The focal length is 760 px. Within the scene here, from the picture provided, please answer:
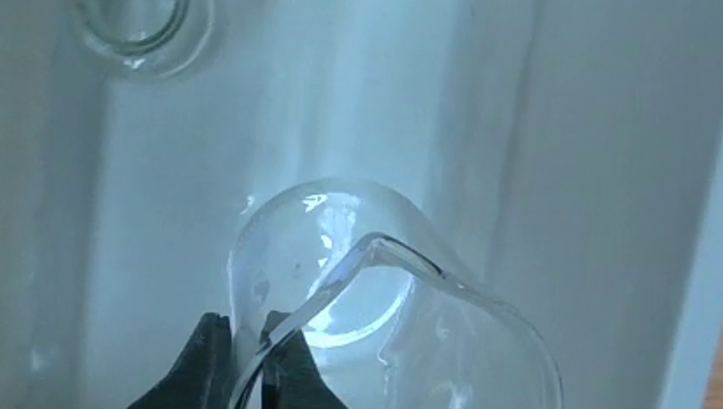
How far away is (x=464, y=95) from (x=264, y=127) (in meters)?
0.077

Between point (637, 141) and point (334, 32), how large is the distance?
131 millimetres

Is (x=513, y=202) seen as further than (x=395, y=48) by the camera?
No

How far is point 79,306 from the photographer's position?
0.288 m

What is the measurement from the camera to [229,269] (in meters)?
0.296

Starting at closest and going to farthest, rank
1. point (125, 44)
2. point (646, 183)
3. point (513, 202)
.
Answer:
point (646, 183), point (513, 202), point (125, 44)

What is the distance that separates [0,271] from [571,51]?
209mm

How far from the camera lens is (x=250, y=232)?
28.6 cm

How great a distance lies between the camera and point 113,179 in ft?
0.933

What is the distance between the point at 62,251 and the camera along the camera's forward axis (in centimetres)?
28.3

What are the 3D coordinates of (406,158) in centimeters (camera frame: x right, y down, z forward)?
(1.7, -1.8, 30.0)

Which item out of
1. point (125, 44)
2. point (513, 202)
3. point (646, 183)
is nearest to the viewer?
point (646, 183)

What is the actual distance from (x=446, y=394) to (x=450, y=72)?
121 mm

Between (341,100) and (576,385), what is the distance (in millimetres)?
139

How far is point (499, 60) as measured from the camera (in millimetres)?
277

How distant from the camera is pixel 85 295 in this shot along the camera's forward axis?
0.945ft

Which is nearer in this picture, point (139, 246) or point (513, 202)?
point (513, 202)

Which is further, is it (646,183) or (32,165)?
(32,165)

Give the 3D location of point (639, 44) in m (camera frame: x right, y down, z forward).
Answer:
(0.070, -0.040, 0.200)

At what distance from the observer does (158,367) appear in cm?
29.7

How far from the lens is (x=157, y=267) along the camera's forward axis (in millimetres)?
292

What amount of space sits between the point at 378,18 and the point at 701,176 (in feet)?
0.495

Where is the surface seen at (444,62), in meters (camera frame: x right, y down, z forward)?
(0.031, -0.054, 0.295)
